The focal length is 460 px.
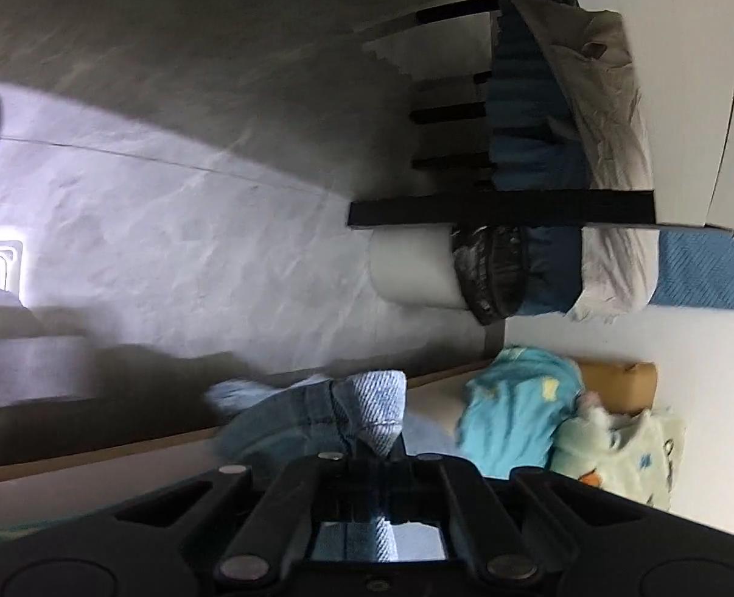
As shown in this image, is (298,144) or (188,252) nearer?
(188,252)

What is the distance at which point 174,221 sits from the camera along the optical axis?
554mm

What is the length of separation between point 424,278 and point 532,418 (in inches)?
12.49

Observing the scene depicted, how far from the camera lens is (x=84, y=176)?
44.4 centimetres

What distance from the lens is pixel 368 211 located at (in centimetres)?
80.5

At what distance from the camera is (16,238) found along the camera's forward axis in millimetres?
382

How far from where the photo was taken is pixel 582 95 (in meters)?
0.68

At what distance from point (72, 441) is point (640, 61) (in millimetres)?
651

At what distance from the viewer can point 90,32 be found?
0.41m

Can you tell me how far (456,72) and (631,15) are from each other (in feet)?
3.57

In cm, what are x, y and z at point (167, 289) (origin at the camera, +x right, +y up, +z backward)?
(-26.1, 1.4, -55.2)

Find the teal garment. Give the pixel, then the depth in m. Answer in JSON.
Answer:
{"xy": [515, 416], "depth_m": 0.587}

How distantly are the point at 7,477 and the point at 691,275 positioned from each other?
4.226ft

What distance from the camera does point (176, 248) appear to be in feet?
1.84

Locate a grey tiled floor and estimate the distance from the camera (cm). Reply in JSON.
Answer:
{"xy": [199, 154], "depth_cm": 57.3}

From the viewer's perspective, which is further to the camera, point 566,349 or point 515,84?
point 566,349

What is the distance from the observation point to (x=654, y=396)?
3.361ft

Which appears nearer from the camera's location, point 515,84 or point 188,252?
point 188,252

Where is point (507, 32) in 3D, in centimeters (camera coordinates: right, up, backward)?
(28.5, 55.8, -79.2)
